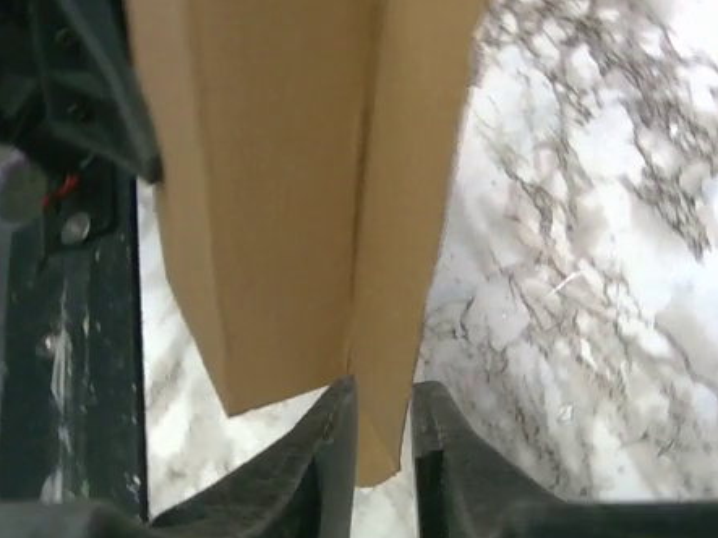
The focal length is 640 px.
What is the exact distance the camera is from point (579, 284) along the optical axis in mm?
369

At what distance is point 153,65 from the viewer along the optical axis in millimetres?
211

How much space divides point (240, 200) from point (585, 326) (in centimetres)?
24.0

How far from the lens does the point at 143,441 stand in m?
0.45

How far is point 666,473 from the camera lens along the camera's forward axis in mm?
305

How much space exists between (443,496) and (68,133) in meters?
0.26

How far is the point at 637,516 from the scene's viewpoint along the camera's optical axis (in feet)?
0.10

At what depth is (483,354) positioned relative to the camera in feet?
1.23

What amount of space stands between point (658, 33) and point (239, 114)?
36.5cm

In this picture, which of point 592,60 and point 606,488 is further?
point 592,60

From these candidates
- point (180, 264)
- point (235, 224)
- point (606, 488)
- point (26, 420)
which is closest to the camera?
point (235, 224)

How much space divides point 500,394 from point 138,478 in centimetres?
25.2

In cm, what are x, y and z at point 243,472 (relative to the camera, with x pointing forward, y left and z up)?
(9.1, 1.6, -2.9)

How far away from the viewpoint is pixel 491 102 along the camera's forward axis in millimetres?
455

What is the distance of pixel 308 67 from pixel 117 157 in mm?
130

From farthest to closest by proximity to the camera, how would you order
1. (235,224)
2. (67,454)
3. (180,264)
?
1. (67,454)
2. (180,264)
3. (235,224)

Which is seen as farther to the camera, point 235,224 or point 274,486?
point 235,224

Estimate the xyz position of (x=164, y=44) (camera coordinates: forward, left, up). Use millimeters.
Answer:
(186, 53, 62)

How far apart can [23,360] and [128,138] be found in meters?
0.35

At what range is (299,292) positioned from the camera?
0.722 ft

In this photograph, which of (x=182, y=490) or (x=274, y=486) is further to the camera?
(x=182, y=490)

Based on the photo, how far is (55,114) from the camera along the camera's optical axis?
286mm

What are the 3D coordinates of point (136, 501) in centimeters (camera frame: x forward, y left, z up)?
(42.8, 14.8, -15.5)
